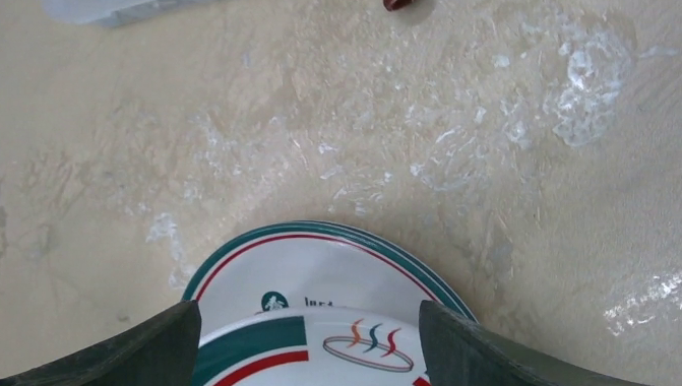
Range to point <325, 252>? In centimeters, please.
23.0 centimeters
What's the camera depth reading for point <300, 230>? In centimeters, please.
22.9 centimeters
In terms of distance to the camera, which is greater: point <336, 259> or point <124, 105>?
Point <124, 105>
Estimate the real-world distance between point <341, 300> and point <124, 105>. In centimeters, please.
21.2 centimeters
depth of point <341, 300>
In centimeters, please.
24.2 centimeters
